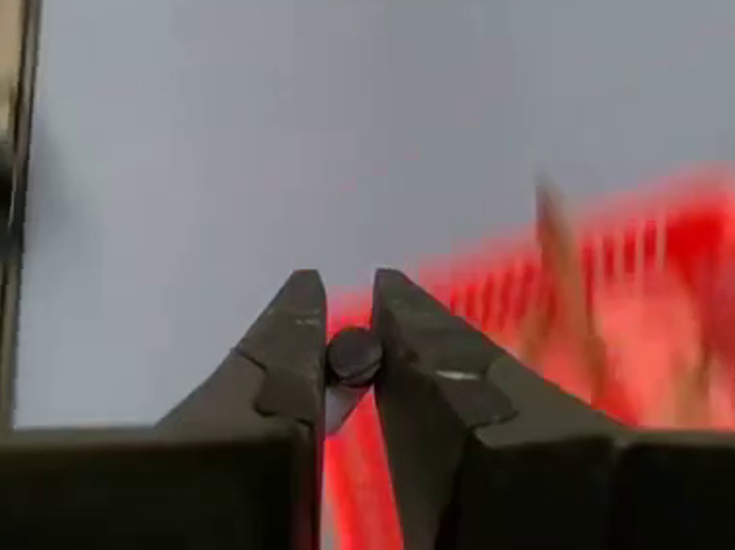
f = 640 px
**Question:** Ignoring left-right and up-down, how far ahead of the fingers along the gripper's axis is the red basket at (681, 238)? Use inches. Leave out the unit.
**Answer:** 4

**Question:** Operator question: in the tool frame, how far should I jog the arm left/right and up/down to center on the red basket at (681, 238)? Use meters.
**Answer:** right: 0.12, down: 0.03

